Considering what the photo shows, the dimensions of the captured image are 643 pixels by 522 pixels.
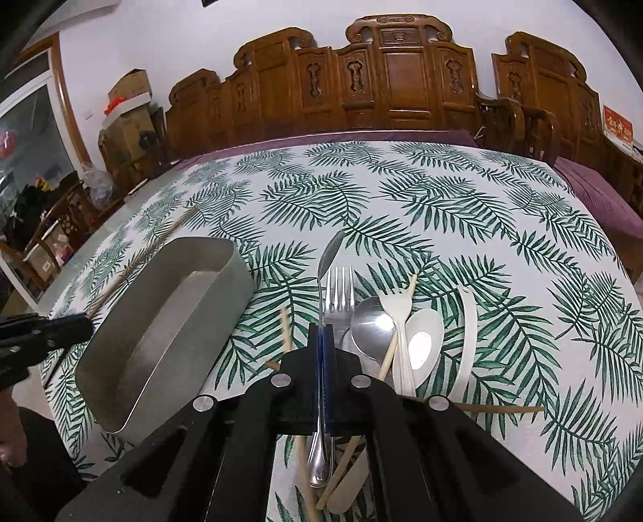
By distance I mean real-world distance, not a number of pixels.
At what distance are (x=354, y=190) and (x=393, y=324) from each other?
0.250 metres

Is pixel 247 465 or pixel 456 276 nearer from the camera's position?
pixel 247 465

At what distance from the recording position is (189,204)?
1.563ft

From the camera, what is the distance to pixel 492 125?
600mm

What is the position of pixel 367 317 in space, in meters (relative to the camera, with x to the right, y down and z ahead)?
(0.036, 0.035, 0.183)

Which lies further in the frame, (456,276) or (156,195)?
(156,195)

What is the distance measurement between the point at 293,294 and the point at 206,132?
1.695m

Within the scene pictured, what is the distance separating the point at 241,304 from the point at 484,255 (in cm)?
25.4

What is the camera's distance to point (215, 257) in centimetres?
25.7

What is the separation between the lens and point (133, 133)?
1274 millimetres

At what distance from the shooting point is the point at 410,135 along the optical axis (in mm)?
894

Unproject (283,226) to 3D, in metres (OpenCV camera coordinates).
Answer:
(-0.049, -0.059, 0.325)

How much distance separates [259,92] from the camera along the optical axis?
113.2cm

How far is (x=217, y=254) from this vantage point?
0.252 meters

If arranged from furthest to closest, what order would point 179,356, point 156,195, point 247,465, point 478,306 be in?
point 156,195, point 478,306, point 179,356, point 247,465

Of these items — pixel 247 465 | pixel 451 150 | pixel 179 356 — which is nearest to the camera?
pixel 247 465

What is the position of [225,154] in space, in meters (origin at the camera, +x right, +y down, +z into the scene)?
(-0.533, -0.656, 1.216)

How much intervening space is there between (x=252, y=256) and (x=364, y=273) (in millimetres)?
138

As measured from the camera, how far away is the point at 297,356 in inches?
3.82

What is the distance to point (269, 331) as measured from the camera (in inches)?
8.27

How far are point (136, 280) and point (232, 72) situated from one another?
1558mm

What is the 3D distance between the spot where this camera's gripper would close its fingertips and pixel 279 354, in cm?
7.7

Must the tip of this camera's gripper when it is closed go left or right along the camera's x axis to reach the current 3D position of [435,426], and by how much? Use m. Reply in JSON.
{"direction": "right", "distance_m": 0.033}

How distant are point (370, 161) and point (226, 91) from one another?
1.368 meters

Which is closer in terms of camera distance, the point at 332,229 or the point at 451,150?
the point at 332,229

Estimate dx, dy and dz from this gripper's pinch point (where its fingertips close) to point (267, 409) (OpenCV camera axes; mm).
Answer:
(-17, 6, -63)

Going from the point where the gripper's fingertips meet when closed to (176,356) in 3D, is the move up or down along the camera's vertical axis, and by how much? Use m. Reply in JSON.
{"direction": "down", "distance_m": 0.027}
